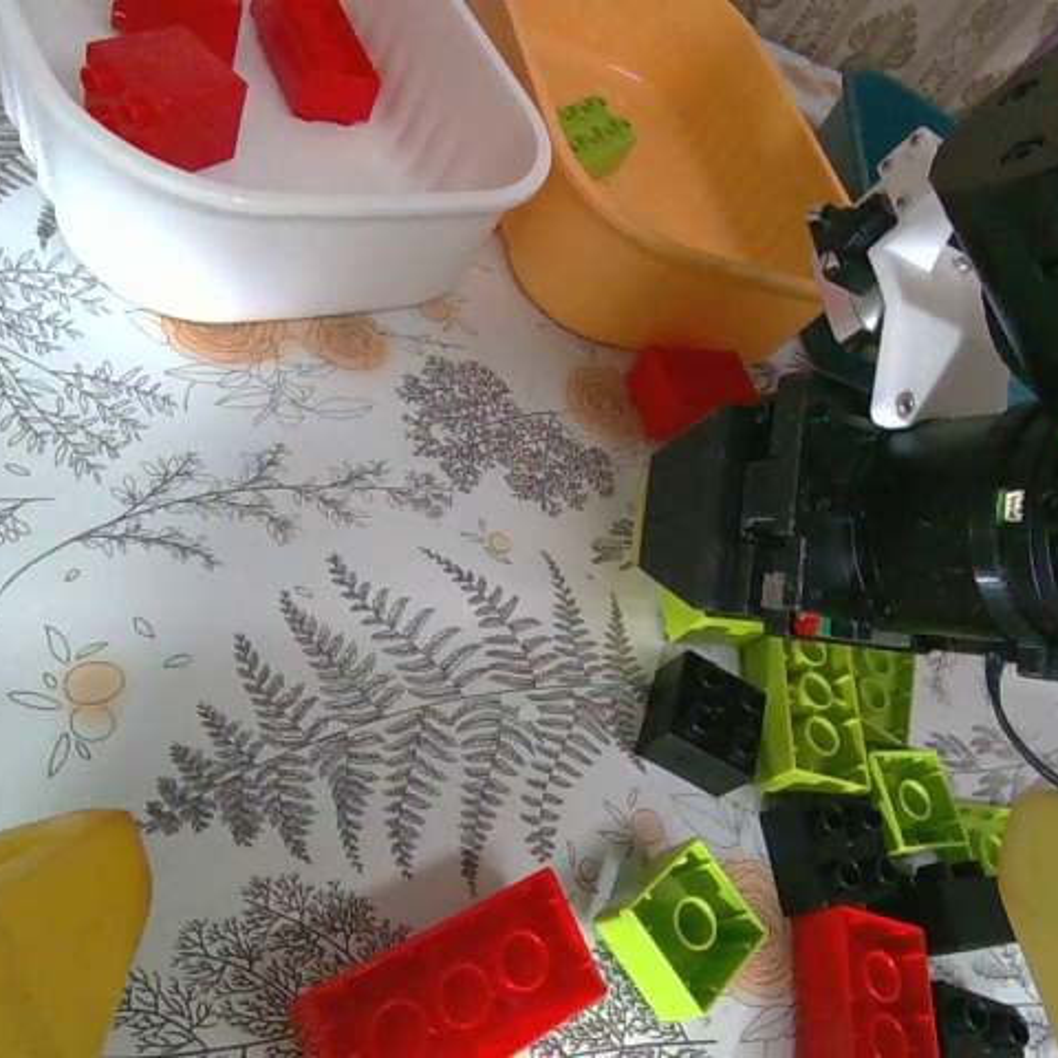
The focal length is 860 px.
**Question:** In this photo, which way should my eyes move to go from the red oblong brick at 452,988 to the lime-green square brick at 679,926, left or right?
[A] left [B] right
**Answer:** B

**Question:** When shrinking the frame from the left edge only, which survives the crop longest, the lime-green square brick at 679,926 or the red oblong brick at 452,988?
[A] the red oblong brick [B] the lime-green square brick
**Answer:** B

